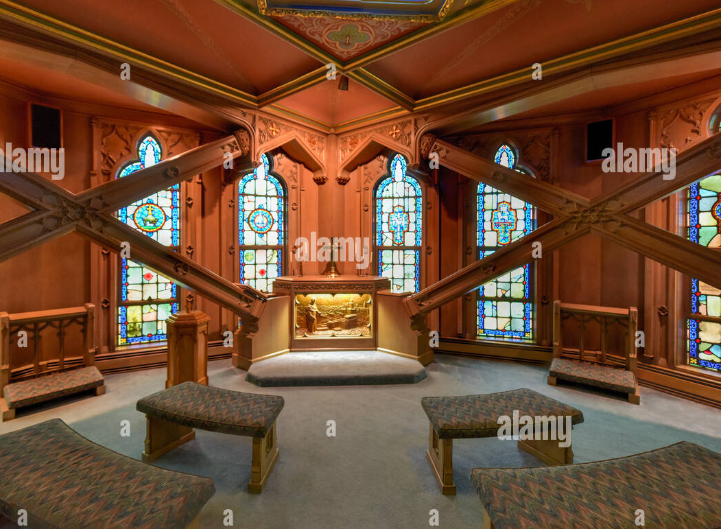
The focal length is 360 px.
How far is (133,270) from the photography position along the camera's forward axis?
6441 millimetres

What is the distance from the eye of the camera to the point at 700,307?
5.88 m

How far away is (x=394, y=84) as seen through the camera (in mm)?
6213

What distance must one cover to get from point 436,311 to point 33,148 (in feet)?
25.2

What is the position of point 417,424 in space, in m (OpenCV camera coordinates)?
(0.67, 1.94, 4.35)

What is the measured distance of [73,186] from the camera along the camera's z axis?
5.71m

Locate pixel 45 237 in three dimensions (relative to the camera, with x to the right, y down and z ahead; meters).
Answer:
(-3.41, -0.29, 3.66)

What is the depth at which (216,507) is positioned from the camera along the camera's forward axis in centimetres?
269

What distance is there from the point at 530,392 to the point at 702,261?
2.40m

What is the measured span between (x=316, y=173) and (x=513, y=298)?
200 inches

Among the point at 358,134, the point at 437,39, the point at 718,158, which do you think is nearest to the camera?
the point at 718,158

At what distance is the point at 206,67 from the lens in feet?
17.3

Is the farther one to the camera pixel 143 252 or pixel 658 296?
pixel 658 296

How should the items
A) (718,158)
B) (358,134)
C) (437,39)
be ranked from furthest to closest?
(358,134) > (437,39) > (718,158)

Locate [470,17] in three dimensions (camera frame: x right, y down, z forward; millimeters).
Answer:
(1165, -2667, 4184)

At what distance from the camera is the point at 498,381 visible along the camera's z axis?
20.0 feet

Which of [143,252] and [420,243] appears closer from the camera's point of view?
[143,252]

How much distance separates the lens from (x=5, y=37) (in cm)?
353

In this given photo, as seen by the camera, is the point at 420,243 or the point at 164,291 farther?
the point at 420,243

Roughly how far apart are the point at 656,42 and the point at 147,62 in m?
6.12

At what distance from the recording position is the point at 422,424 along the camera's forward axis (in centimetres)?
436

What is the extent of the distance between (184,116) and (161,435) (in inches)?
195

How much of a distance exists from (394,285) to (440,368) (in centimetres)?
244
